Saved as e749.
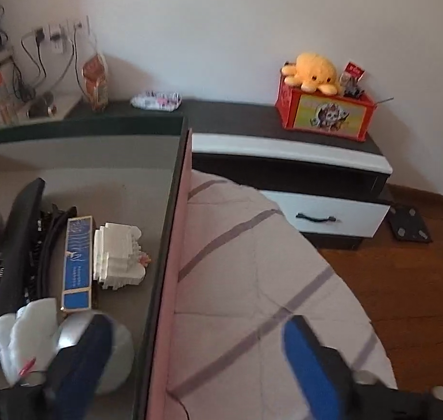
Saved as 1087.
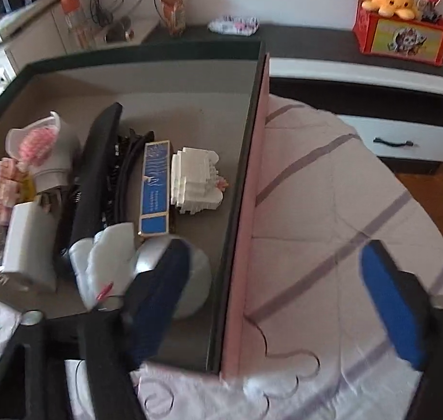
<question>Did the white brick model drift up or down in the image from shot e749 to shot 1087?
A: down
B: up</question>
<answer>B</answer>
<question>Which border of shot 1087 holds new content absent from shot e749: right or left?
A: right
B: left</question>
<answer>B</answer>
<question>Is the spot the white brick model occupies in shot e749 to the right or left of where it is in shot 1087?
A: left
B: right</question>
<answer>A</answer>
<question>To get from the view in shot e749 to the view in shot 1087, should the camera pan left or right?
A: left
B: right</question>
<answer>A</answer>
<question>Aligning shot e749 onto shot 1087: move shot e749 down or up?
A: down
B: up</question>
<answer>B</answer>
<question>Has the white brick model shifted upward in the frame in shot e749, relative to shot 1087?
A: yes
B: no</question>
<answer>B</answer>
